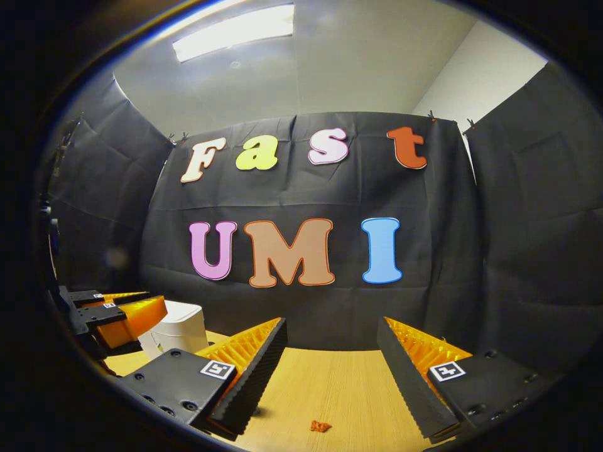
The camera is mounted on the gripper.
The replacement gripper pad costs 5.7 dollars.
Find the distance between the spot at [176, 336] and the camera. (Unit: millimeters) Return JSON.
Answer:
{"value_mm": 364}
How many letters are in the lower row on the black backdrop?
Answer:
Three letters
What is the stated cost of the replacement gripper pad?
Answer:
5.7 dollars
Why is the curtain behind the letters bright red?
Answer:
The curtain behind the letters is not red; it is black.
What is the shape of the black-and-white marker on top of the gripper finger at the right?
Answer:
Roughly square
